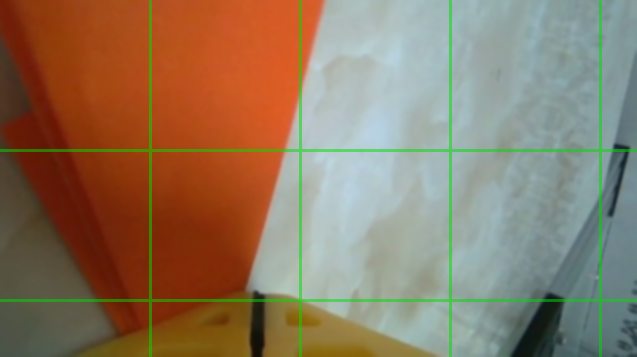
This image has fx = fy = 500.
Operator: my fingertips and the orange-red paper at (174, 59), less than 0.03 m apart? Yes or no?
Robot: no
